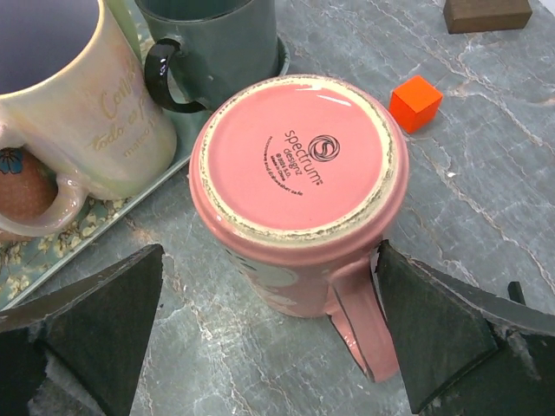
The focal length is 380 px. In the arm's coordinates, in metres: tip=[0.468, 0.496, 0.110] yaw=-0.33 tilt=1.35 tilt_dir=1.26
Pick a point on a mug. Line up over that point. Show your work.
Mug: pixel (298, 159)
Going straight down, the gripper lands at: (269, 251)
Gap right in the picture: about 0.013 m
Gap up in the picture: about 0.028 m
Picture right, in the arm's axes = (cos(yaw), sin(yaw)) = (cos(-0.33), sin(-0.33)) = (0.946, -0.324)
Picture up, in the arm's axes = (-sin(yaw), cos(yaw)) = (0.324, 0.946)
Move = gap right * picture right + gap up * picture up = 0.013 * (0.946, -0.324) + 0.028 * (0.324, 0.946) = (0.021, 0.022) m
New position = tip + move = (0.468, 0.496) + (0.021, 0.022) = (0.489, 0.518) m
Length of the move = sqrt(0.021^2 + 0.022^2) = 0.030 m
Already lined up (within 0.02 m)? 0.030 >= 0.02, so no
